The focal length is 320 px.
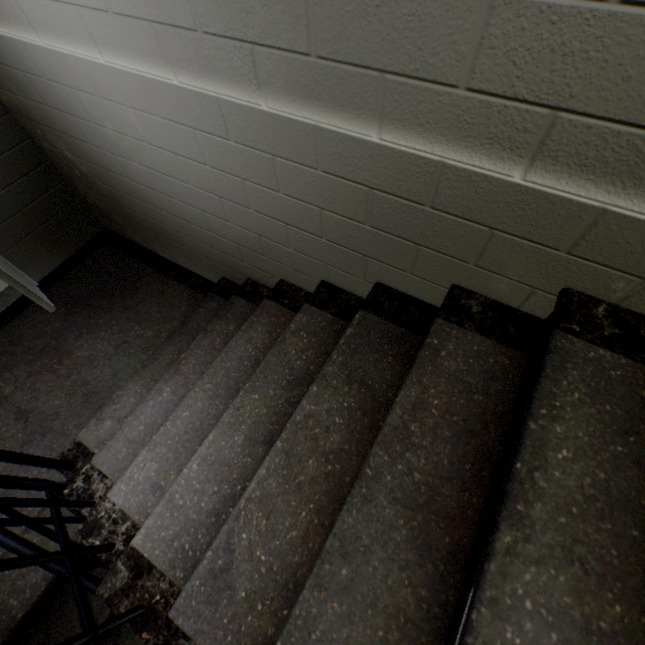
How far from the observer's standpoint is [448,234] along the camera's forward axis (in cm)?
106

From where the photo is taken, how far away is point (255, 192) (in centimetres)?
143

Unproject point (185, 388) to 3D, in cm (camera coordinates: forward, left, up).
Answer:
(180, 76, -37)

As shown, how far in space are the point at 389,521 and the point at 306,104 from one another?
121 cm

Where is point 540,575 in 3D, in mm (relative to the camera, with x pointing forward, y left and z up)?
(647, -438, -509)

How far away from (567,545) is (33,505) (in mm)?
1723

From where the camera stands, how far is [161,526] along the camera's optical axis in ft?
3.85

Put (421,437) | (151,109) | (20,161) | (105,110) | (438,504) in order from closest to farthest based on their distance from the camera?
(438,504) → (421,437) → (151,109) → (105,110) → (20,161)

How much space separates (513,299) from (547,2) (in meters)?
0.79

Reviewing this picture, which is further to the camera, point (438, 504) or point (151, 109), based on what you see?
point (151, 109)

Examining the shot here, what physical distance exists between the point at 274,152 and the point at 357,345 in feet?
2.60

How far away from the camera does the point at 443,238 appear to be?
1.09m

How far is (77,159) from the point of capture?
216 centimetres

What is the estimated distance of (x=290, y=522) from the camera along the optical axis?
1.01m

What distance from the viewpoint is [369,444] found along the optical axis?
112cm

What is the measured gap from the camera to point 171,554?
1.13 metres

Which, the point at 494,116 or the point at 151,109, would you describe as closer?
the point at 494,116

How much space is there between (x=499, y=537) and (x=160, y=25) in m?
1.69

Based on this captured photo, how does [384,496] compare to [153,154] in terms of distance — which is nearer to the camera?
[384,496]

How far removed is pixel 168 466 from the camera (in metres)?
1.44

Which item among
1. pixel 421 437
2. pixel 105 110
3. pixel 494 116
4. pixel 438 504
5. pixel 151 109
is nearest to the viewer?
pixel 494 116

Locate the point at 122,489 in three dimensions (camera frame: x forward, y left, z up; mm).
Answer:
(1402, 870, -725)

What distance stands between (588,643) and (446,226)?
101cm
